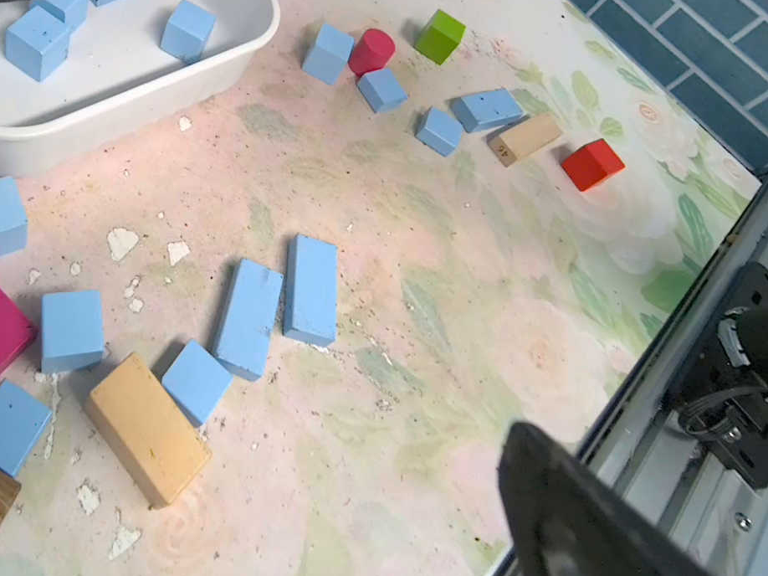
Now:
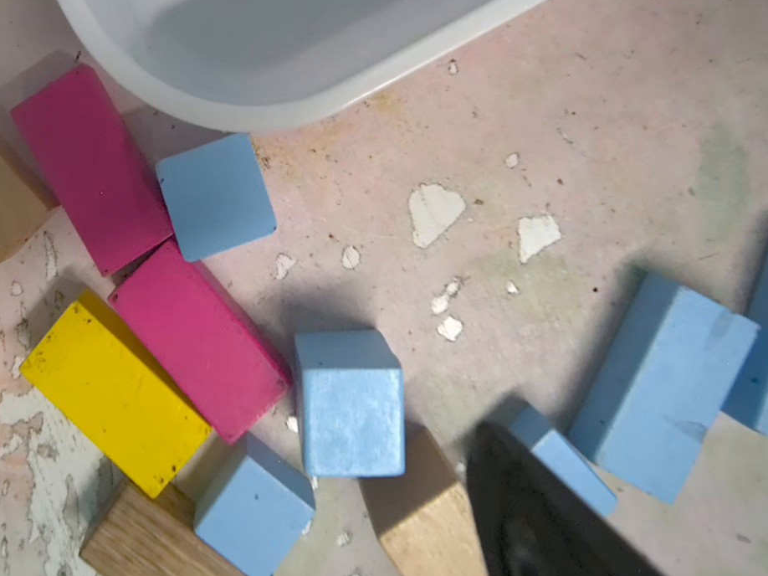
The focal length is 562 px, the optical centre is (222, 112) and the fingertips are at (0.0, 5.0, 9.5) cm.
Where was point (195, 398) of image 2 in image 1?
out of view
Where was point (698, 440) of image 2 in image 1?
[268, 338]
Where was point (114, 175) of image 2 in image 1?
out of view
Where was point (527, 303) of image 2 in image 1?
[177, 287]
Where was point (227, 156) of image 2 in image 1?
[2, 186]
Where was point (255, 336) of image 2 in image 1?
[13, 307]
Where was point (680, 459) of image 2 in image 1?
[261, 348]
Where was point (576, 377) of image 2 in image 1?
[208, 326]
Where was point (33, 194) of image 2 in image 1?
out of view
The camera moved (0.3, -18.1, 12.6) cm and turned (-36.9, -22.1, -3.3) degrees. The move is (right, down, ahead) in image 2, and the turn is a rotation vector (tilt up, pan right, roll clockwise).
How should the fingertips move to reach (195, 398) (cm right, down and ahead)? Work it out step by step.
Same point in image 1: out of view, so can't triangulate
Depth ≈ 18.2 cm
Right of the camera ≈ -0.9 cm
Down from the camera ≈ 8.6 cm
Offset = (right, down, depth) - fingertips = (-0.9, 8.6, 18.2) - (0.0, 5.0, 9.5) = (-0.9, 3.6, 8.7) cm
Between the fingers? no
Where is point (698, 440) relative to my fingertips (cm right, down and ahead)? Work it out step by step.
Same point in image 1: (268, 338)
Lens distortion: small
Without the rotation = (268, 338) rotated by (36.9, 22.1, 3.3) degrees = (502, -30)
Parallax in y = -30 - 440 = -470 px
Pixels from centre = -30 - 112 = -142 px
Depth = (focal length × move down - pixels from centre × move ahead) / parallax = (562 × (-18.1) - (-142) × 12.6) / (-470) = (-10172.2 - (-1789.2)) / (-470) = -8383 / (-470) = 17.8 cm
Right of the camera ≈ 15.1 cm
Down from the camera ≈ 9.6 cm
Offset = (right, down, depth) - fingertips = (15.1, 9.6, 17.8) - (0.0, 5.0, 9.5) = (15.1, 4.6, 8.3) cm
Between the fingers? no
